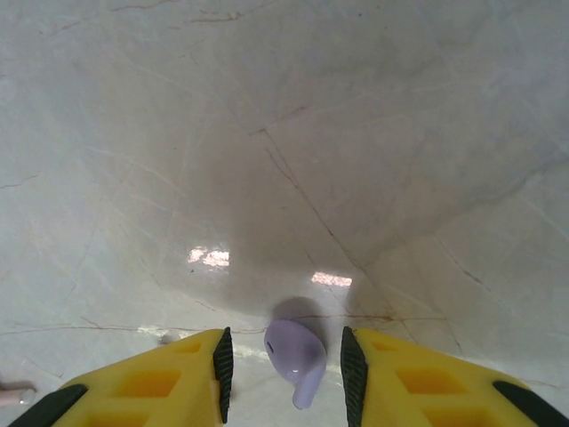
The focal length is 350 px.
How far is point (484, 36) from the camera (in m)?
0.063
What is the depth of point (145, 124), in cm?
8.6
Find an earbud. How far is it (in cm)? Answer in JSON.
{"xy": [297, 353], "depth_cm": 9.4}
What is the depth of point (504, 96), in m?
0.066
